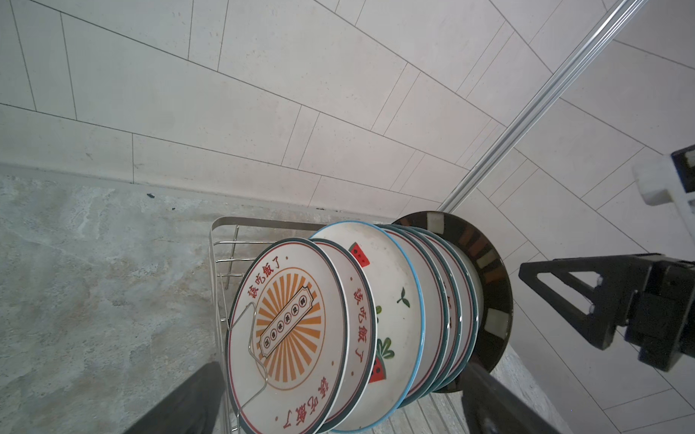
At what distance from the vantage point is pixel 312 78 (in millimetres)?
436

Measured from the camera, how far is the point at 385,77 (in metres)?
0.484

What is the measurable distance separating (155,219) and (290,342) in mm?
293

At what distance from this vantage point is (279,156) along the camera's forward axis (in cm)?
50.6

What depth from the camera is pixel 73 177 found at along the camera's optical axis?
0.372 m

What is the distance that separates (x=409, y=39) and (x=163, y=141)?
1.447ft

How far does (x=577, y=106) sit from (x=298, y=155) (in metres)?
0.655

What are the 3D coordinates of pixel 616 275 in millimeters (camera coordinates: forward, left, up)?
(187, -195, -40)

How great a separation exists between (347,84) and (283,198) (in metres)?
0.260

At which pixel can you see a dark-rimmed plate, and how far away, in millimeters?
(489, 287), 294 millimeters

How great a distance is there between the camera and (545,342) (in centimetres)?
60.9

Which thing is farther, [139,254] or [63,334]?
[139,254]

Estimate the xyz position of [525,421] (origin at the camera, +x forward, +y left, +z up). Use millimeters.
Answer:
(62, -45, -48)

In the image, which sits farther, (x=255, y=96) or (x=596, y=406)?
(x=596, y=406)

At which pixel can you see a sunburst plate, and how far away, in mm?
[288,331], 253 mm

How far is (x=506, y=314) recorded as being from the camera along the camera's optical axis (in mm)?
275

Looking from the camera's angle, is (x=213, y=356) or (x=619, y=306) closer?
(x=619, y=306)

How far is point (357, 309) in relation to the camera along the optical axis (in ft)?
0.801

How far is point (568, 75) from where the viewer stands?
61.9 centimetres
